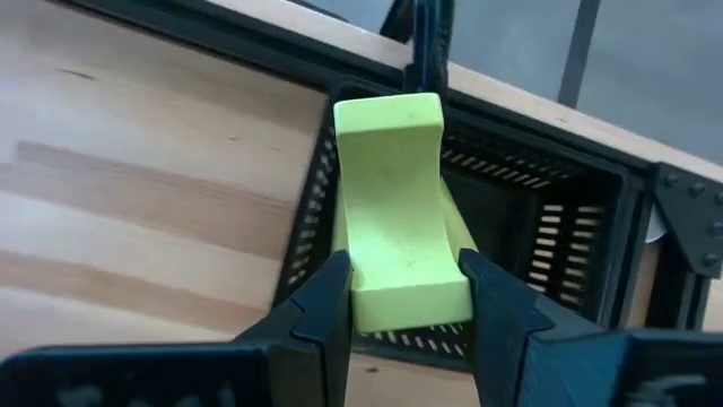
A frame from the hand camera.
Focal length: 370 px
(1) Quick one: how much further out is the spot at (482, 159) than the spot at (314, 387)? Round it.
Solution: About 0.14 m.
(2) From the camera's point of view, is the spot at (400, 70) or the light green wooden block seen at (395, 215) farther away?
Solution: The spot at (400, 70).
(3) How far is it from the spot at (314, 387) over to the light green wooden block seen at (395, 215)? Round it.
Solution: About 0.06 m.
(4) Estimate the true distance between the spot at (482, 159) and the spot at (541, 59). Round it.
Solution: About 1.11 m.
(5) depth of the spot at (664, 261)
Round it.
Solution: About 0.24 m.
(6) Nearer to camera: the spot at (132, 317), or the spot at (541, 59)?
Solution: The spot at (132, 317).
(7) what depth is the spot at (20, 145) at
Round it.
Solution: About 0.18 m.
